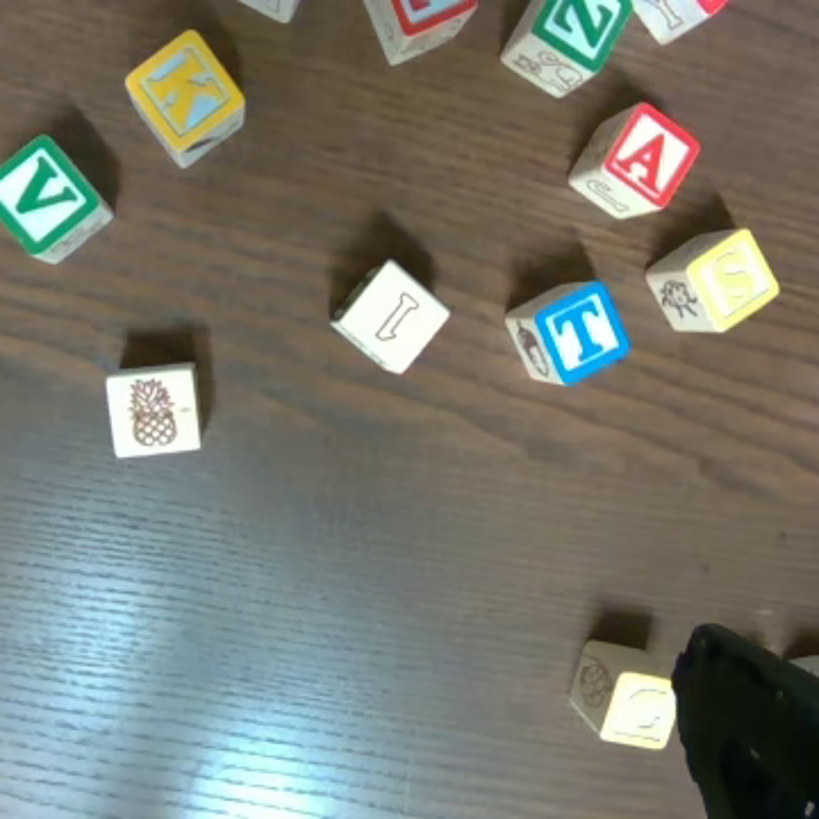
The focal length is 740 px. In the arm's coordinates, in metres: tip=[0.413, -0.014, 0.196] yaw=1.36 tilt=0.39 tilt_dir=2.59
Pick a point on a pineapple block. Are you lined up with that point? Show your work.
Pineapple block: at (155, 390)
Spot straight below the gripper: (241, 448)
Error right in the image ≈ -0.031 m
Error up in the image ≈ 0.025 m
Image right, in the arm's axes = (cos(yaw), sin(yaw)) = (cos(1.36), sin(1.36)) = (0.209, 0.978)
Image up, in the arm's axes = (-sin(yaw), cos(yaw)) = (-0.978, 0.209)
Move = error right × image right + error up × image up = -0.031 × (0.209, 0.978) + 0.025 × (-0.978, 0.209) = (-0.031, -0.025) m
New position = tip + move = (0.413, -0.014) + (-0.031, -0.025) = (0.382, -0.039) m
Distance to move = √((-0.031)² + (-0.025)²) = 0.040 m
Lined up (within 0.02 m)? 0.040 ≥ 0.02, so no
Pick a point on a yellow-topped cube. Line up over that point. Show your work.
Yellow-topped cube: at (185, 94)
Spot straight below the gripper: (241, 448)
Error right in the image ≈ -0.021 m
Error up in the image ≈ 0.125 m
Image right, in the arm's axes = (cos(yaw), sin(yaw)) = (cos(1.36), sin(1.36)) = (0.209, 0.978)
Image up, in the arm's axes = (-sin(yaw), cos(yaw)) = (-0.978, 0.209)
Move = error right × image right + error up × image up = -0.021 × (0.209, 0.978) + 0.125 × (-0.978, 0.209) = (-0.127, 0.006) m
New position = tip + move = (0.413, -0.014) + (-0.127, 0.006) = (0.286, -0.008) m
Distance to move = √((-0.127)² + 0.006²) = 0.127 m
Lined up before moving (within 0.02 m)? 0.127 ≥ 0.02, so no
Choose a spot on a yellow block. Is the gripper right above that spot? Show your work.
Yellow block: at (731, 274)
Spot straight below the gripper: (241, 448)
Error right in the image ≈ 0.184 m
Error up in the image ≈ 0.071 m
Image right, in the arm's axes = (cos(yaw), sin(yaw)) = (cos(1.36), sin(1.36)) = (0.209, 0.978)
Image up, in the arm's axes = (-sin(yaw), cos(yaw)) = (-0.978, 0.209)
Move = error right × image right + error up × image up = 0.184 × (0.209, 0.978) + 0.071 × (-0.978, 0.209) = (-0.031, 0.195) m
New position = tip + move = (0.413, -0.014) + (-0.031, 0.195) = (0.382, 0.181) m
Distance to move = √((-0.031)² + 0.195²) = 0.197 m
Lined up (within 0.02 m)? 0.197 ≥ 0.02, so no
